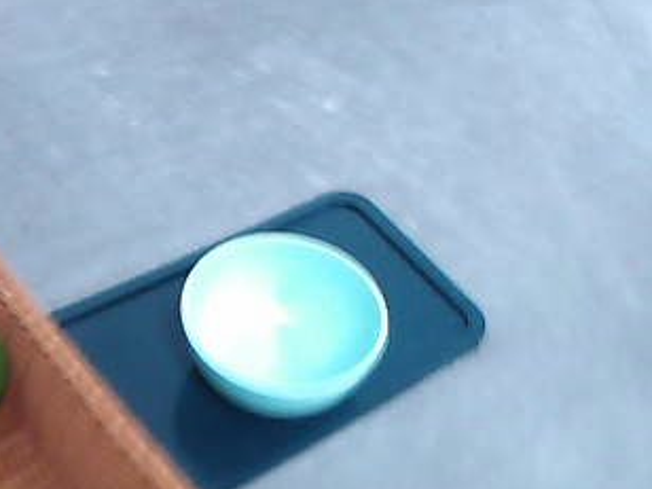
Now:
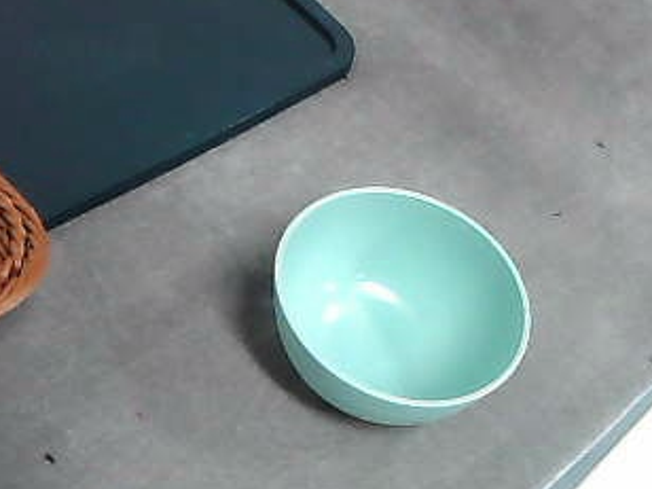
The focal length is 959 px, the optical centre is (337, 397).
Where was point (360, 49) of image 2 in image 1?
[490, 322]
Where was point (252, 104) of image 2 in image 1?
[392, 381]
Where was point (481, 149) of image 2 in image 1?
[600, 417]
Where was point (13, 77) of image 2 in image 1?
[193, 363]
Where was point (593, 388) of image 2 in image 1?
out of view
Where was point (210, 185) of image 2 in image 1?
[352, 458]
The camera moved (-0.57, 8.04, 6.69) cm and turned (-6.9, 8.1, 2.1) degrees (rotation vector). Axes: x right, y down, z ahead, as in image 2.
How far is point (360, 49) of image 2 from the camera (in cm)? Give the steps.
Match in image 1: (490, 322)
Lens distortion: small
With the camera's turn undone = (490, 322) rotated by (6.9, -8.1, -2.1) degrees = (349, 202)
Disparity in y = 202 - 49 = 153 px
Pixels from centre = 202 - 397 = -195 px
Depth = (focal length * move down - pixels from centre * move ahead) / disparity = (959 * 8.04 - (-195) * 6.69) / 153 = (7710.36 - (-1304.55)) / 153 = 9014.91 / 153 = 58.9 cm
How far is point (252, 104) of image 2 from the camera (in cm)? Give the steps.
Match in image 1: (392, 381)
Lens distortion: small
With the camera's turn undone = (392, 381) rotated by (6.9, -8.1, -2.1) degrees = (253, 265)
Disparity in y = 265 - 104 = 161 px
Pixels from centre = 265 - 397 = -132 px
Depth = (focal length * move down - pixels from centre * move ahead) / disparity = (959 * 8.04 - (-132) * 6.69) / 161 = (7710.36 - (-883.08)) / 161 = 8593.44 / 161 = 53.4 cm
